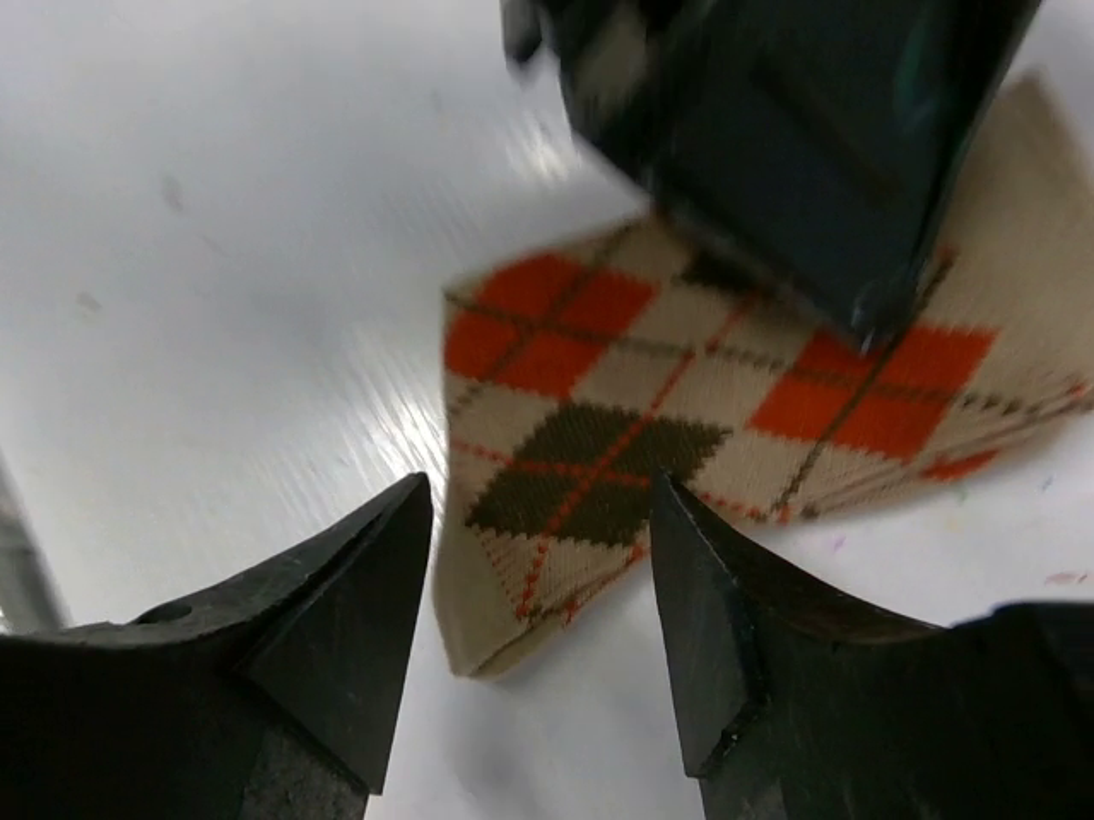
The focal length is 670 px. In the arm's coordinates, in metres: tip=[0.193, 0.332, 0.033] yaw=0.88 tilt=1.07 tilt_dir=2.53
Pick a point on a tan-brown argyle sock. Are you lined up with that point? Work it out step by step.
Tan-brown argyle sock: at (599, 368)
Spot straight below the gripper: (550, 493)
Gap right in the picture ≈ 0.013 m
Gap up in the picture ≈ 0.030 m
Picture right, in the arm's axes = (cos(yaw), sin(yaw)) = (cos(0.88), sin(0.88)) = (0.637, 0.771)
Picture up, in the arm's axes = (-sin(yaw), cos(yaw)) = (-0.771, 0.637)
Move = gap right × picture right + gap up × picture up = 0.013 × (0.637, 0.771) + 0.030 × (-0.771, 0.637) = (-0.015, 0.029) m
Goal = tip + move = (0.193, 0.332) + (-0.015, 0.029) = (0.178, 0.361) m
Distance to move = √((-0.015)² + 0.029²) = 0.033 m
Lined up (within 0.02 m)? 0.033 ≥ 0.02, so no
